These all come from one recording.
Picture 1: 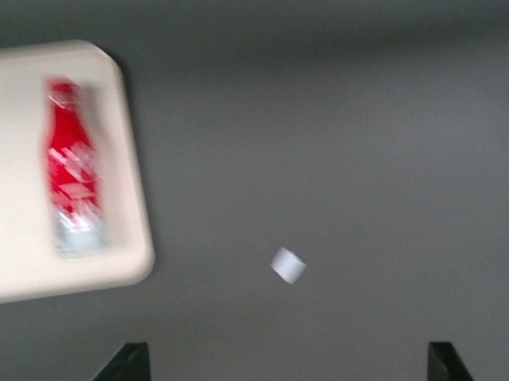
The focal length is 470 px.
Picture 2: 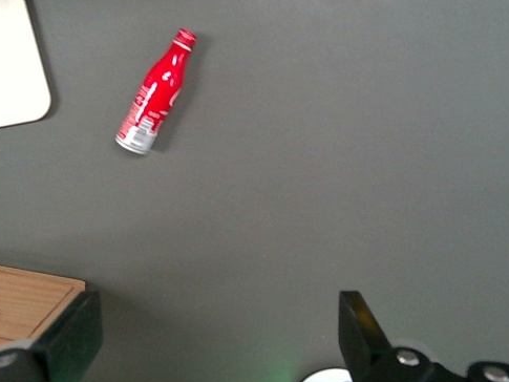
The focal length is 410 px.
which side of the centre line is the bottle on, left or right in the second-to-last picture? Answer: left
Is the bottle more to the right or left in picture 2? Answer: left
